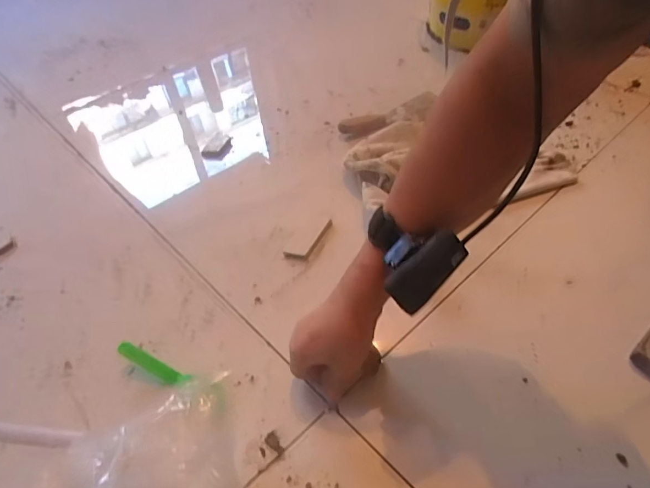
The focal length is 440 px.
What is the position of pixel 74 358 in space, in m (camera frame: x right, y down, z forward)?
(-0.278, 0.130, 0.501)

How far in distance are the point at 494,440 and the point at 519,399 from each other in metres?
0.051

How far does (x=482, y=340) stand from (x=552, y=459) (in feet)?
0.435

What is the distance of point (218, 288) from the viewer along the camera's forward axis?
0.545 m

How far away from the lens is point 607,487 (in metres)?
0.360

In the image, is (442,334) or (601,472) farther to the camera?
(442,334)

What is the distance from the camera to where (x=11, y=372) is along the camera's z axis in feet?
1.633

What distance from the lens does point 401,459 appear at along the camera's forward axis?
0.397 metres

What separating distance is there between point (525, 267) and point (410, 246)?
0.256 metres

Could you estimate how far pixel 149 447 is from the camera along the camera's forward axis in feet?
1.310

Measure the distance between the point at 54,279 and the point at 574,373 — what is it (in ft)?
2.061

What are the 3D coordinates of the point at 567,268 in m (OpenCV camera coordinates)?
(0.300, 0.031, 0.522)

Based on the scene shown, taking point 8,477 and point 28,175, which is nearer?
point 8,477

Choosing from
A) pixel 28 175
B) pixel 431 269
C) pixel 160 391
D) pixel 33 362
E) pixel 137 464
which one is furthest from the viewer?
pixel 28 175

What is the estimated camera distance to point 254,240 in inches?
23.60

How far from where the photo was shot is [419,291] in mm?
344

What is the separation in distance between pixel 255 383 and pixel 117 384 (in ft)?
0.482

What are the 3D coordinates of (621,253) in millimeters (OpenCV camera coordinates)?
(370, 13, 525)

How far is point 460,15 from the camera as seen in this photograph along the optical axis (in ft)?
2.763

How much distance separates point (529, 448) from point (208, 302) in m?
0.381

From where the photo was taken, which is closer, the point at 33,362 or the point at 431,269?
the point at 431,269

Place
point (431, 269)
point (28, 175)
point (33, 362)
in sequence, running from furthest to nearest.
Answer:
point (28, 175) > point (33, 362) > point (431, 269)

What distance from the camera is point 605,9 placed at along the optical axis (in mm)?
242
